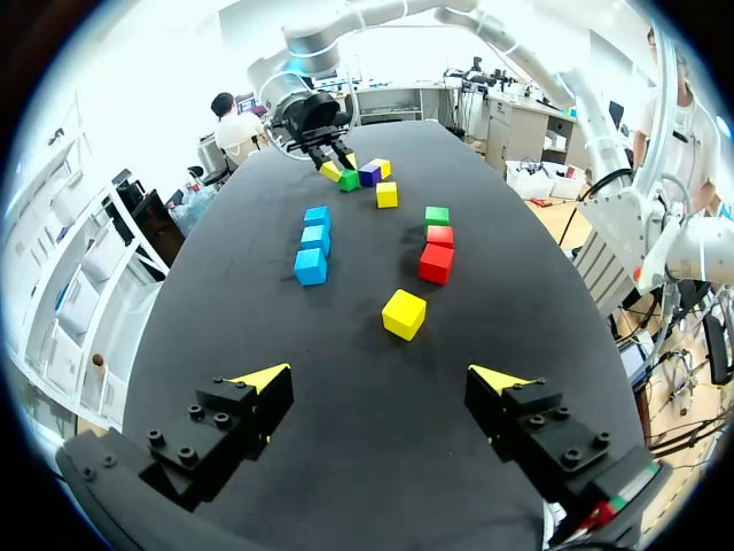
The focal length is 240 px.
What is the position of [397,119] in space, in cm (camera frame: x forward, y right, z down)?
(239.8, 22.8, -190.3)

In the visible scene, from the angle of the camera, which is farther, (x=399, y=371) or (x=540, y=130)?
(x=540, y=130)

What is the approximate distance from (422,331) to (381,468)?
136mm

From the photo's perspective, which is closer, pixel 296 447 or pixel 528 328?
pixel 296 447

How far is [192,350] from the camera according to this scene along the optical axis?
0.768 feet

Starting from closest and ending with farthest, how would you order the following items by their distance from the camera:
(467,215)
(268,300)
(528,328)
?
(528,328)
(268,300)
(467,215)

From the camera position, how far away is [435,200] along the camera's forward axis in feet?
1.225

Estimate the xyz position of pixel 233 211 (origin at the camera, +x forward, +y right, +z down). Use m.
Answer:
(0.439, -0.312, -0.149)

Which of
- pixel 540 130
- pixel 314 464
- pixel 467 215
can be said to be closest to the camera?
pixel 314 464

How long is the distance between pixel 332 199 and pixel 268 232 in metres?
0.125

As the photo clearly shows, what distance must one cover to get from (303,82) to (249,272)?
1.306ft

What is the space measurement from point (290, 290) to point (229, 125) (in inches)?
81.92

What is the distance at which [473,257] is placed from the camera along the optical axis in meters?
0.286

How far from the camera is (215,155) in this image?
205.1 cm

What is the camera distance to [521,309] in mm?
232

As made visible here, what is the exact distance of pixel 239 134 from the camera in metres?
1.504

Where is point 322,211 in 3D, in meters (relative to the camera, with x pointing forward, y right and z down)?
(0.328, -0.078, -0.098)

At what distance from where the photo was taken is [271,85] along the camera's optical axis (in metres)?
0.326

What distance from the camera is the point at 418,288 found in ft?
0.872

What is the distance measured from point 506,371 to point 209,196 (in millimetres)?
2226

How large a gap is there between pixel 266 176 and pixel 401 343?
547 mm

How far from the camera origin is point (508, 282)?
0.840 ft

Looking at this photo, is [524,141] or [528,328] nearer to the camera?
[528,328]
